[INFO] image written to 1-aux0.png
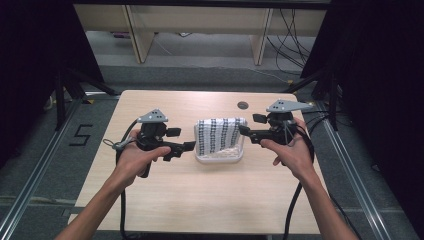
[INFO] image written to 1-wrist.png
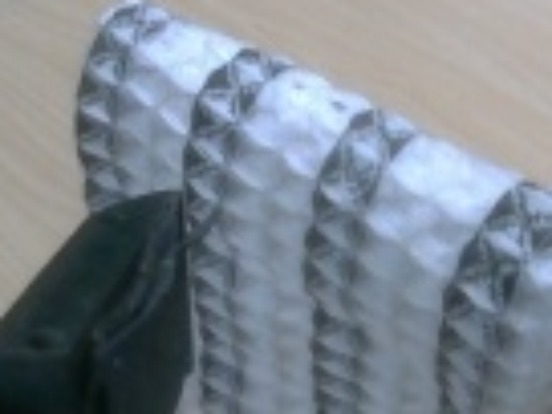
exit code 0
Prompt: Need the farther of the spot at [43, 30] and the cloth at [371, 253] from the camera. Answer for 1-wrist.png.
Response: The spot at [43, 30].

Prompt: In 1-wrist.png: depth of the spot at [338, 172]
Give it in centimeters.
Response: 17.4cm.

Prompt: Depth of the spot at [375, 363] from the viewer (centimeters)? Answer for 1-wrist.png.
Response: 20.6cm.

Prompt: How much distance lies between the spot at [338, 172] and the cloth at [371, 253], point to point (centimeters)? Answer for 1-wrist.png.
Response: 1.8cm.

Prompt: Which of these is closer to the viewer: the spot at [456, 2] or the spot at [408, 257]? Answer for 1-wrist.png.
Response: The spot at [408, 257].

